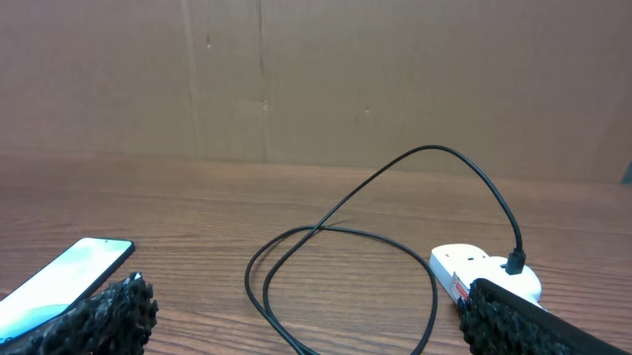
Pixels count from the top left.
Prompt: Which side would I find the phone at x=71, y=277 on relative to my fingers, left or right?
Response: Left

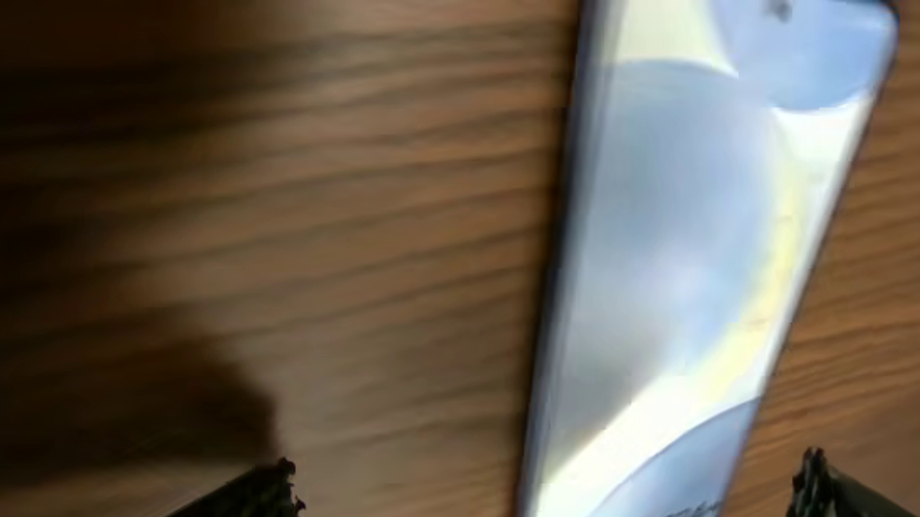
Prompt: Which side would I find the phone at x=727, y=86 on relative to my fingers, left or right?
Response: Right

